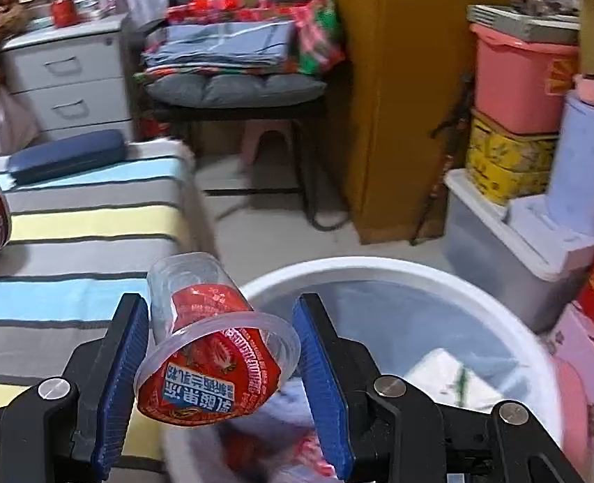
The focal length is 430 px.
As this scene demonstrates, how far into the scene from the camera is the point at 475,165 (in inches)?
37.54

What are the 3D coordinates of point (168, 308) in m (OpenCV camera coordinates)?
(-0.033, 0.018, 0.107)

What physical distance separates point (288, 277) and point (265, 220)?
0.957 m

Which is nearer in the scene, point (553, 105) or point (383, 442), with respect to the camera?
point (383, 442)

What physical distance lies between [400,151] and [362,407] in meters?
0.985

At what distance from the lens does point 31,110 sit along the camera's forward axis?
1.039 metres

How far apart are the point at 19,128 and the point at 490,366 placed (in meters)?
1.225

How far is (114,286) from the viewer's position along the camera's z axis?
29.4 centimetres

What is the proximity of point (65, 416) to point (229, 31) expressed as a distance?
44.33 inches

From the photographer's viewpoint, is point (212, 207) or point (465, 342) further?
point (212, 207)

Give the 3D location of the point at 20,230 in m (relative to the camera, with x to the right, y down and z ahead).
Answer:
(-0.254, -0.006, 0.339)

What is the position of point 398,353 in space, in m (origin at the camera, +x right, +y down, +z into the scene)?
(0.084, 0.090, 0.334)

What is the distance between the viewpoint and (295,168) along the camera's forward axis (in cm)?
143.4

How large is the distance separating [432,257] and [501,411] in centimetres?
109.4

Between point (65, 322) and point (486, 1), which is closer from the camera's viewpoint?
point (65, 322)

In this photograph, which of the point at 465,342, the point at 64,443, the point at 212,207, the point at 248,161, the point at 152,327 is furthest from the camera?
the point at 248,161

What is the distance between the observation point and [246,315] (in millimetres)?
102

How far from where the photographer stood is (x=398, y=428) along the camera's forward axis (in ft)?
0.235

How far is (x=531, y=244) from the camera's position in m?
0.781

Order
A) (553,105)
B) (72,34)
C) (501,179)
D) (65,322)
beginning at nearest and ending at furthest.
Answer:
(65,322)
(553,105)
(501,179)
(72,34)

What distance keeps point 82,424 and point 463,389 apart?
10.53 inches

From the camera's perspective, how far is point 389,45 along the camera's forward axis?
837 millimetres

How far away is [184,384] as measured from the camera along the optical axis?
0.098 meters
